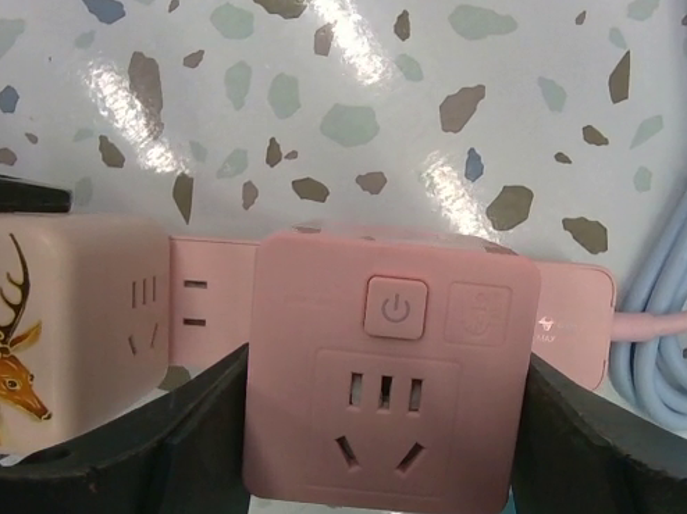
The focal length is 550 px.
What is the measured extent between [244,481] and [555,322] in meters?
0.11

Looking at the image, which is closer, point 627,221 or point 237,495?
point 237,495

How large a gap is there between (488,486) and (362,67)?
0.493ft

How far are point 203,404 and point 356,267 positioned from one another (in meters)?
0.04

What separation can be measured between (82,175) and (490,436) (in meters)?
0.18

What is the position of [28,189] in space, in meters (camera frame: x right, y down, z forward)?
(-0.080, -0.017, 0.146)

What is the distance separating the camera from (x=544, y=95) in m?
0.20

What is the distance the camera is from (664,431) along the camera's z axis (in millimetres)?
82

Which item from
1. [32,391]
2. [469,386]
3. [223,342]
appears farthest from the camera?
[223,342]

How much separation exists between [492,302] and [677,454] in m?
0.04

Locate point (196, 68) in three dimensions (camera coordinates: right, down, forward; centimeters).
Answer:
(-5.3, -6.8, 20.7)

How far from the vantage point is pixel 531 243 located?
200 millimetres

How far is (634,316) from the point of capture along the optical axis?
186 mm

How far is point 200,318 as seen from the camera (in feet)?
0.59

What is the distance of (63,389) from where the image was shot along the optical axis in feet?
0.42

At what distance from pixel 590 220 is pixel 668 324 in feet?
0.15

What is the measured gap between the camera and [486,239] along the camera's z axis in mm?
201

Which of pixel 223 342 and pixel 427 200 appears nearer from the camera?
pixel 223 342

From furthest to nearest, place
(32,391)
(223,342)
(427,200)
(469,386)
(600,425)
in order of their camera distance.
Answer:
(427,200) → (223,342) → (32,391) → (469,386) → (600,425)

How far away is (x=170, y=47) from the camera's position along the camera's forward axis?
207mm

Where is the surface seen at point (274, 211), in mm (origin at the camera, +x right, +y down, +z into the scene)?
(-25, -17, 207)

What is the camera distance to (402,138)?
0.661 feet
